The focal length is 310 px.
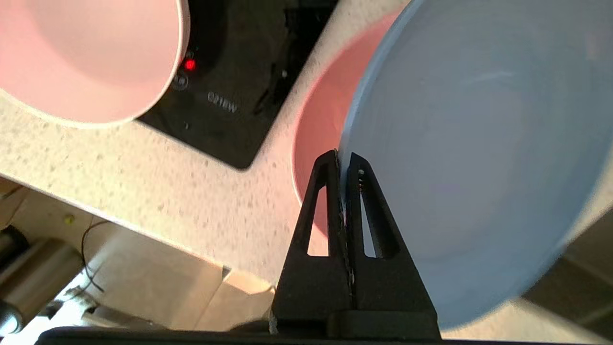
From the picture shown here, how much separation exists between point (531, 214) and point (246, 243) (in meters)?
0.218

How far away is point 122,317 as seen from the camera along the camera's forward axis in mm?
1525

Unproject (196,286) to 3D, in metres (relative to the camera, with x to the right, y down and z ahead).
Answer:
(-0.534, 0.526, 1.472)

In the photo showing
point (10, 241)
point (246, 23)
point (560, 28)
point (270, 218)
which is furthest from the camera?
point (10, 241)

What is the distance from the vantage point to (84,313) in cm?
149.6

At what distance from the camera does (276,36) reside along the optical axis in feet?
0.665

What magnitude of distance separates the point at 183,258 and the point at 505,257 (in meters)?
1.444

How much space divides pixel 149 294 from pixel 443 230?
1.624m

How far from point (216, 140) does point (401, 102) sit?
0.141 metres

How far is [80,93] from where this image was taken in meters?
0.191

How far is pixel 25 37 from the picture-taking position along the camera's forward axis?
183mm

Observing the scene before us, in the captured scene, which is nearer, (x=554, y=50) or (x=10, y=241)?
(x=554, y=50)

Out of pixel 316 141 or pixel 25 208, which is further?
pixel 25 208

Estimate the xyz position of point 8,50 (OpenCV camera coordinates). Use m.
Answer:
(-0.170, -0.071, 0.175)

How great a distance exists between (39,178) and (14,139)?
0.109 ft

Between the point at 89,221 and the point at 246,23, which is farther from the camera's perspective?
the point at 89,221

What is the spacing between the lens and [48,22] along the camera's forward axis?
0.621 ft

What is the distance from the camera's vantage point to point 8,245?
127.5 cm

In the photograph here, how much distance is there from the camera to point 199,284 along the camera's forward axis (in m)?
1.470

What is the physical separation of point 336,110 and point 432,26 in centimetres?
9.7

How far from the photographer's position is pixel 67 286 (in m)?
1.449

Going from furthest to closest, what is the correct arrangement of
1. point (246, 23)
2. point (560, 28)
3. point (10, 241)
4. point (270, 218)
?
point (10, 241)
point (270, 218)
point (246, 23)
point (560, 28)

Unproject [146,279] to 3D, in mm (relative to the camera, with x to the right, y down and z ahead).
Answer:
(-757, 484, 1444)
